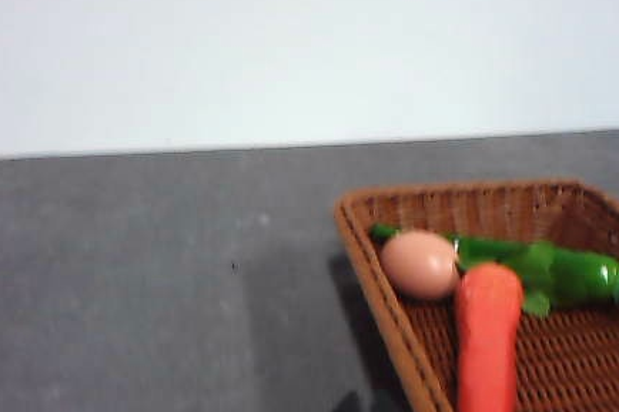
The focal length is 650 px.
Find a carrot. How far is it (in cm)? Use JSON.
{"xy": [491, 295], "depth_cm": 35.4}
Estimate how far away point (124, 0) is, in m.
0.636
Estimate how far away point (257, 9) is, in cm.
66.6
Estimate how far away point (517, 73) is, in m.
0.763
